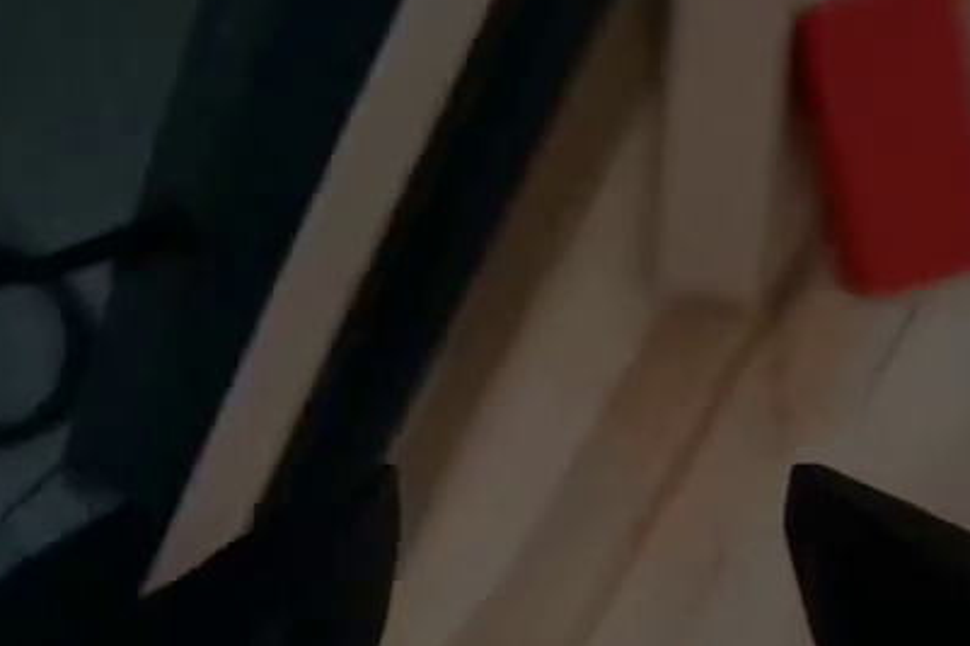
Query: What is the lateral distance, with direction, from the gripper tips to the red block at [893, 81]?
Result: Approximately 61 millimetres right.
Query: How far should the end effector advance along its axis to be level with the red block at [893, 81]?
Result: 65 millimetres or so.
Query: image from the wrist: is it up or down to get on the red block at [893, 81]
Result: Up, toward the red block at [893, 81].
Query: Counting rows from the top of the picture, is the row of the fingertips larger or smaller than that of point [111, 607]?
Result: The row number is smaller for the fingertips.
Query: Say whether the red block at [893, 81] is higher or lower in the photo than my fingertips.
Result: In the photo, the red block at [893, 81] appears higher than the fingertips.
